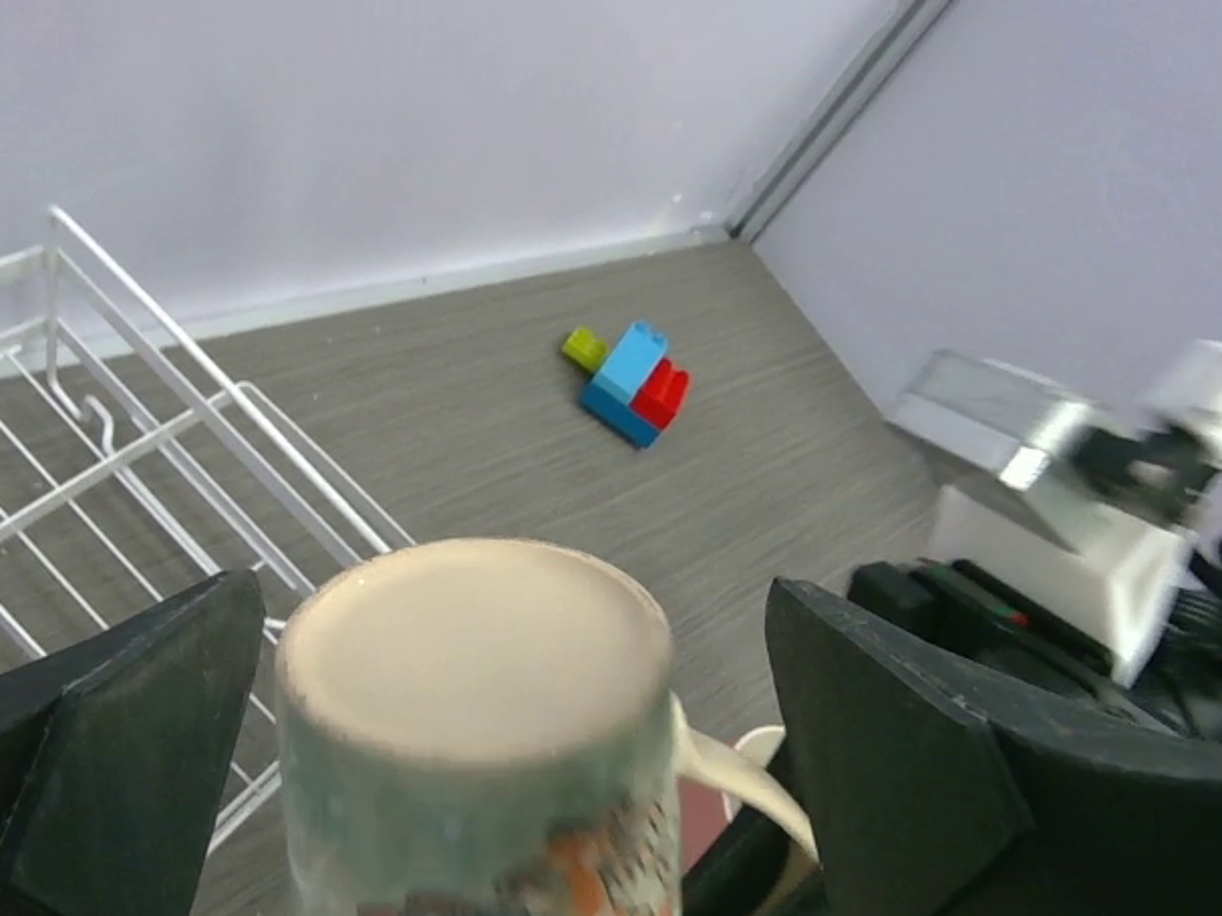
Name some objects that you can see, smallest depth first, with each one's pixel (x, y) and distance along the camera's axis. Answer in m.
red toy block: [659, 401], 0.633 m
blue toy block: [641, 349], 0.638 m
blue toy block: [617, 413], 0.640 m

